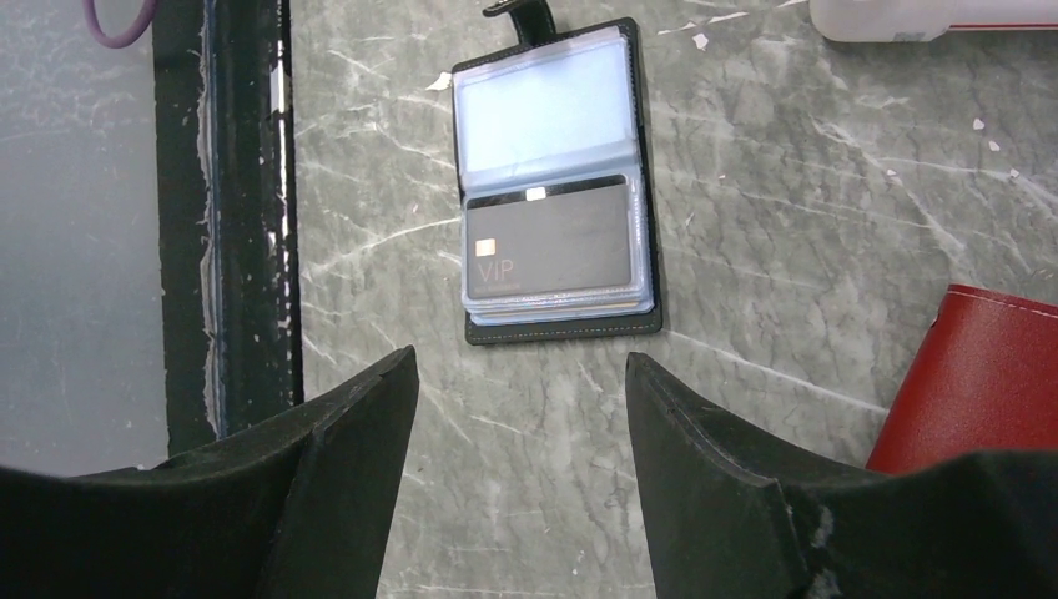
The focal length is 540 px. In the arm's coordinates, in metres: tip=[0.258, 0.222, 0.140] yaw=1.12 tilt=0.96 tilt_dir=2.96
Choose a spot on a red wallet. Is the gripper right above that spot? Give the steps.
Red wallet: pixel (986, 374)
Where the gripper would land: (621, 343)
Offset right in the image ≈ 0.142 m
Offset up in the image ≈ -0.008 m
Image right, in the arm's axes = (cos(yaw), sin(yaw)) = (cos(1.12), sin(1.12)) = (0.436, 0.900)
Image up, in the arm's axes = (-sin(yaw), cos(yaw)) = (-0.900, 0.436)
Move = offset right × image right + offset up × image up = 0.142 × (0.436, 0.900) + (-0.008) × (-0.900, 0.436) = (0.069, 0.124) m
Target = tip + move = (0.258, 0.222) + (0.069, 0.124) = (0.327, 0.346) m
Distance to move = √(0.069² + 0.124²) = 0.142 m
Lined up (within 0.02 m)? 0.142 ≥ 0.02, so no
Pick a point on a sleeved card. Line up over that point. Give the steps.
Sleeved card: pixel (547, 250)
Where the gripper would land: (621, 343)
Offset right in the image ≈ -0.033 m
Offset up in the image ≈ 0.046 m
Image right, in the arm's axes = (cos(yaw), sin(yaw)) = (cos(1.12), sin(1.12)) = (0.436, 0.900)
Image up, in the arm's axes = (-sin(yaw), cos(yaw)) = (-0.900, 0.436)
Move = offset right × image right + offset up × image up = -0.033 × (0.436, 0.900) + 0.046 × (-0.900, 0.436) = (-0.056, -0.010) m
Target = tip + move = (0.258, 0.222) + (-0.056, -0.010) = (0.202, 0.212) m
Distance to move = √((-0.056)² + (-0.010)²) = 0.057 m
Lined up already (within 0.02 m)? 0.057 ≥ 0.02, so no
